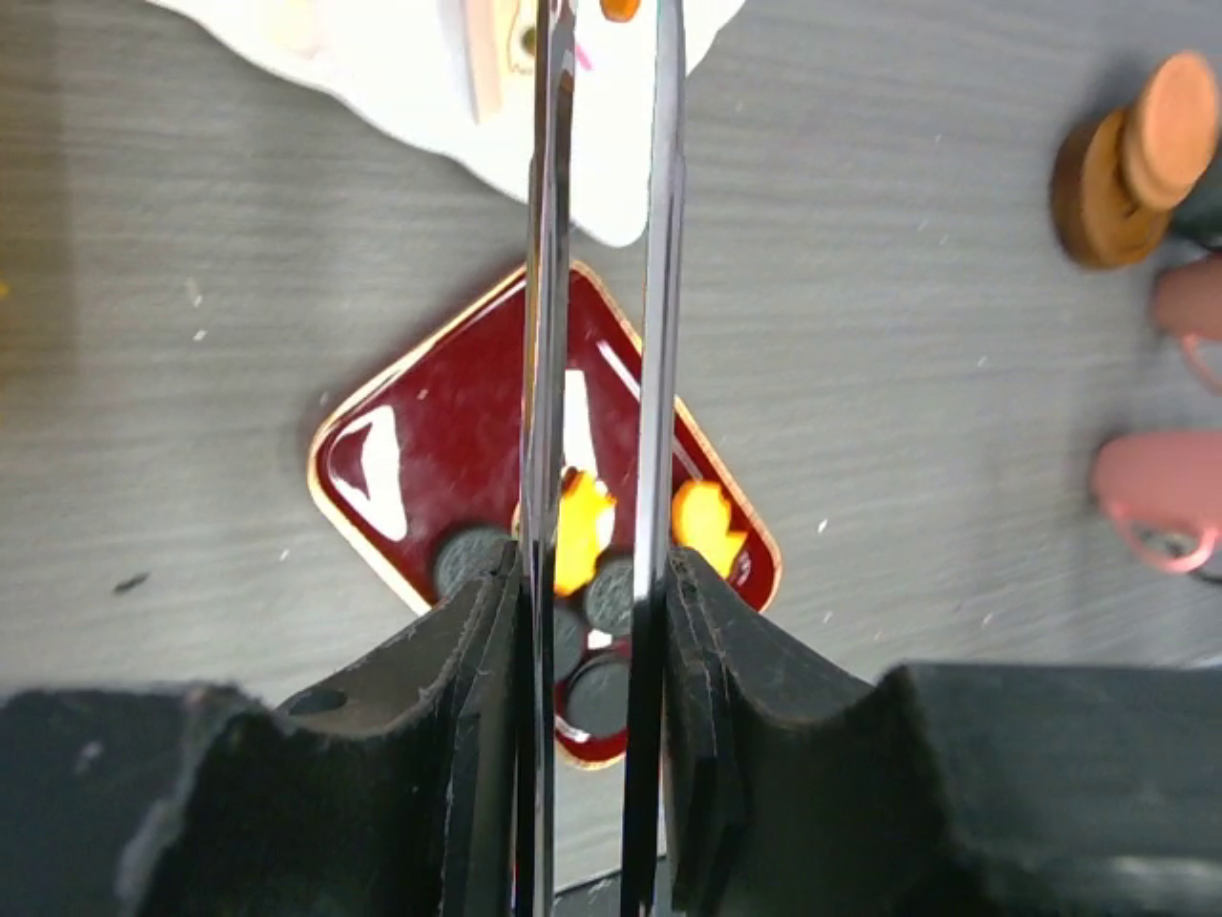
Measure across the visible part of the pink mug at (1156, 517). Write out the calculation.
True size ≈ 10.2 cm
Opposite edges: (1156, 432), (1156, 566)
Apparent size = 566 - 432 = 134 px
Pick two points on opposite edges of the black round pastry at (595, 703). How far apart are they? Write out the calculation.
True size ≈ 4.4 cm
Opposite edges: (594, 738), (598, 658)
Apparent size = √((598 - 594)² + (738 - 658)²) = 80 px
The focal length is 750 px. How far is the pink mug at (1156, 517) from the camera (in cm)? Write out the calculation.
Distance = focal length · true size / apparent size = 750 · 10.2 / 134 = 57.1 cm
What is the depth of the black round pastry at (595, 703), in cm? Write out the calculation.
Distance = focal length · true size / apparent size = 750 · 4.4 / 80 = 41.3 cm
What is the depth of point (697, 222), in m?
0.413
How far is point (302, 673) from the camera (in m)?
0.350
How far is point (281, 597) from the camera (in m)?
0.342
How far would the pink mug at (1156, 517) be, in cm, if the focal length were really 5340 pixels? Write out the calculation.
Distance = focal length · true size / apparent size = 5340 · 10.2 / 134 = 406.5 cm
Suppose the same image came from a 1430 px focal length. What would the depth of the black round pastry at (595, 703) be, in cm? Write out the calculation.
Distance = focal length · true size / apparent size = 1430 · 4.4 / 80 = 78.7 cm
